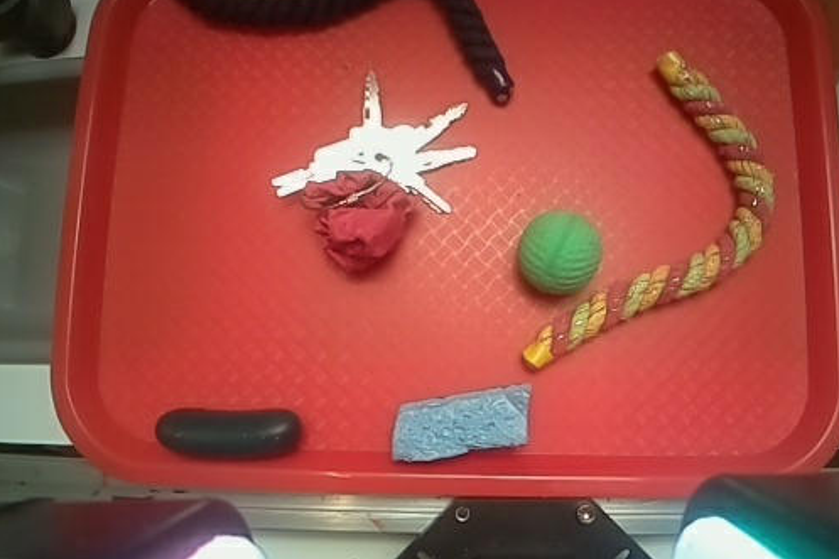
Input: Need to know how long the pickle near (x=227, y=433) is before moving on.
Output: 0.070 metres.
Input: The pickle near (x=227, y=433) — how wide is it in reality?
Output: 0.023 metres.
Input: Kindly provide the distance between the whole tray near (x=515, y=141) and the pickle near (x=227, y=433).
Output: 0.210 metres.
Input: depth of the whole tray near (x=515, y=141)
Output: 0.298 metres.
